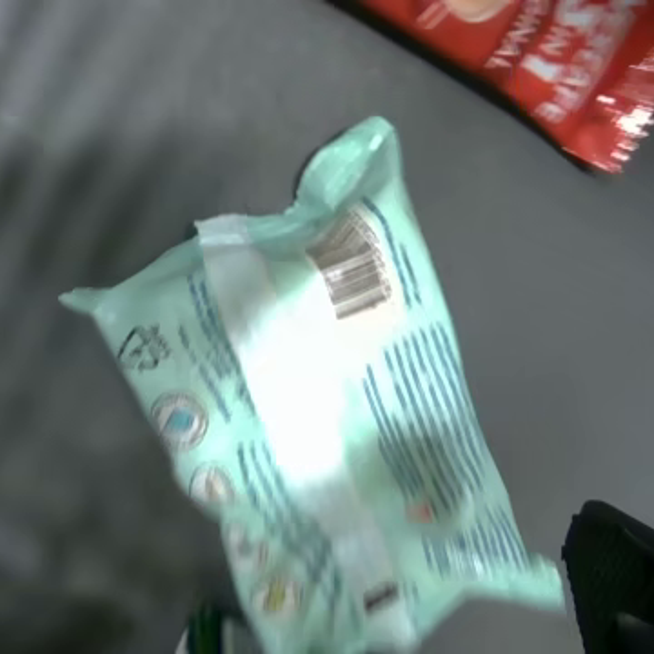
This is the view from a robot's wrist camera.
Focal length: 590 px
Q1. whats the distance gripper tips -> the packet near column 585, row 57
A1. 12.2 centimetres in a straight line.

